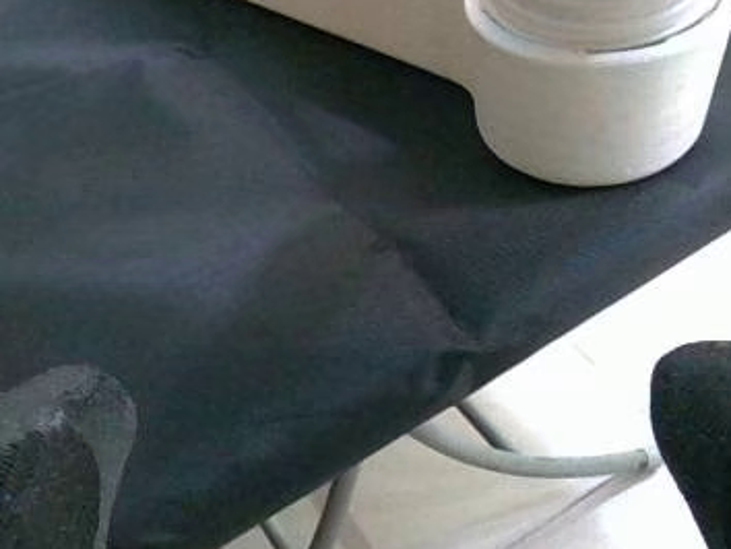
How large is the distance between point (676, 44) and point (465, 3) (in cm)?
4.4

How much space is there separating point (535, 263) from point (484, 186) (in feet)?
0.080

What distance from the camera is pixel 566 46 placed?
6.26 inches

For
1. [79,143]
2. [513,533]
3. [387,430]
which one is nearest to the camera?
[387,430]

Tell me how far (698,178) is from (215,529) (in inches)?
4.66

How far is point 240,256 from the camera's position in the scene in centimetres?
18.1

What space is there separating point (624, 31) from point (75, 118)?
0.142 meters

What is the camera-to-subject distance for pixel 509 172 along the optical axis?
187mm

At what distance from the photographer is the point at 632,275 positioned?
0.170 meters

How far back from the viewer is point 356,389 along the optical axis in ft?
0.523

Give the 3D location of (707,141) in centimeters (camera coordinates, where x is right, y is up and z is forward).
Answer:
(7.3, 2.9, 18.0)

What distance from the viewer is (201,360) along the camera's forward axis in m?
0.166

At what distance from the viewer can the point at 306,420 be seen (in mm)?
156

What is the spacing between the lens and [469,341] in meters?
0.162

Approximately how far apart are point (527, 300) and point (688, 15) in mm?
60

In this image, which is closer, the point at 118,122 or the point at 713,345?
the point at 713,345

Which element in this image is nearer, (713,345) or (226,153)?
(713,345)

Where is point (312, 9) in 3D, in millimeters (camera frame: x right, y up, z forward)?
(-14, 70, 222)

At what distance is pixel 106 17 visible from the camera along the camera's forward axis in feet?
0.823

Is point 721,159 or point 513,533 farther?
point 513,533

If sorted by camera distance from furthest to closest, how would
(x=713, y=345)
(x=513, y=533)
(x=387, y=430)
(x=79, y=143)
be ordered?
(x=513, y=533)
(x=79, y=143)
(x=387, y=430)
(x=713, y=345)

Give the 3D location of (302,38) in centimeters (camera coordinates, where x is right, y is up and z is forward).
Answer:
(-1.7, 6.5, 22.9)

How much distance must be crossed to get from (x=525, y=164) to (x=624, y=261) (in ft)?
0.100
